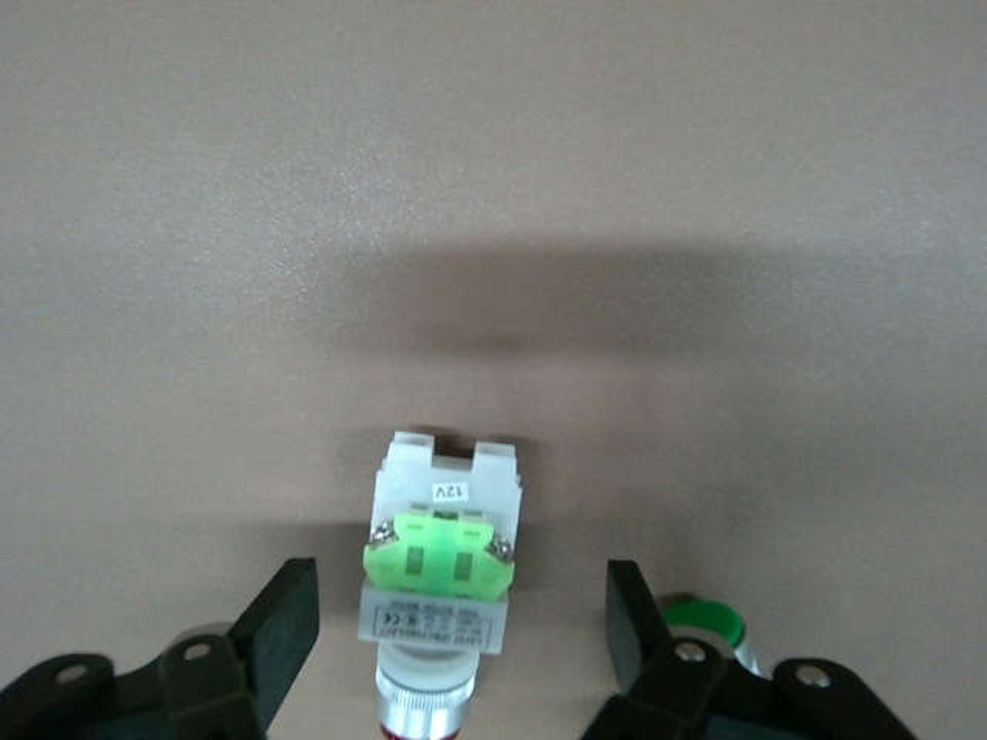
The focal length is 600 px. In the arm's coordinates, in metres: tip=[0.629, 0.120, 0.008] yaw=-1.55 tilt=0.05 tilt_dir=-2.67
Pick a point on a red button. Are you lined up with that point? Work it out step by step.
Red button: pixel (438, 594)
Spot straight below the gripper: (460, 602)
Error right in the image ≈ -0.005 m
Error up in the image ≈ 0.011 m
Image right, in the arm's axes = (cos(yaw), sin(yaw)) = (cos(-1.55), sin(-1.55)) = (0.021, -1.000)
Image up, in the arm's axes = (-sin(yaw), cos(yaw)) = (1.000, 0.021)
Move = error right × image right + error up × image up = -0.005 × (0.021, -1.000) + 0.011 × (1.000, 0.021) = (0.011, 0.005) m
Target = tip + move = (0.629, 0.120) + (0.011, 0.005) = (0.640, 0.125) m
Length of the move = √(0.011² + 0.005²) = 0.012 m
Lined up (within 0.02 m)? 0.012 < 0.02, so yes
